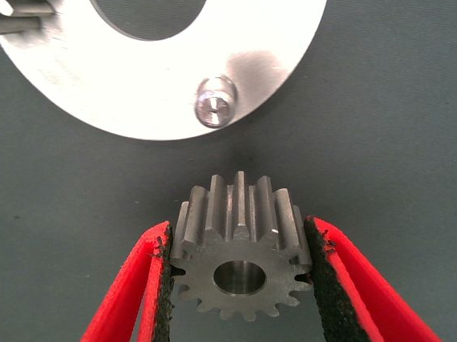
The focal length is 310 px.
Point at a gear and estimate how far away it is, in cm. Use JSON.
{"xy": [241, 251], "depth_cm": 8.3}
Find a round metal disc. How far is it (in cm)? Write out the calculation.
Location: (131, 86)
Edges: (4, 48), (305, 48)
Apparent size = 305 − 4 = 301 px
True size ≈ 11.8 cm
Depth = focal length × true size ÷ apparent size = 310 × 11.8 ÷ 301 = 12.2 cm
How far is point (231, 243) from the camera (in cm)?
8.2
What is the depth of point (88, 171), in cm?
15.1
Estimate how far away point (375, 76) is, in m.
0.123
